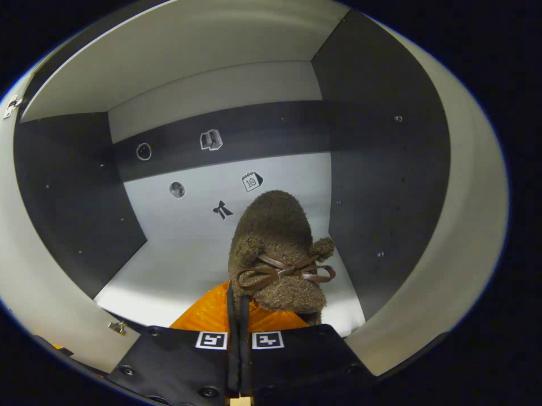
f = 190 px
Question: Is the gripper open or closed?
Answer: It looks closed.

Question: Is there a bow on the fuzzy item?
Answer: Yes, there is.

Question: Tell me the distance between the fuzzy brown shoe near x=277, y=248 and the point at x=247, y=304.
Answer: 4.7 cm

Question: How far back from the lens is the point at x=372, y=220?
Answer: 20.0 cm

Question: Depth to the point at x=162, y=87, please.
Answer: 26.1 cm

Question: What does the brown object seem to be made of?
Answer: Fuzzy, plush fabric

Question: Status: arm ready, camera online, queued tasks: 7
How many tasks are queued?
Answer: 7 tasks

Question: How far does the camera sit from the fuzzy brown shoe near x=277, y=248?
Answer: 12.1 cm

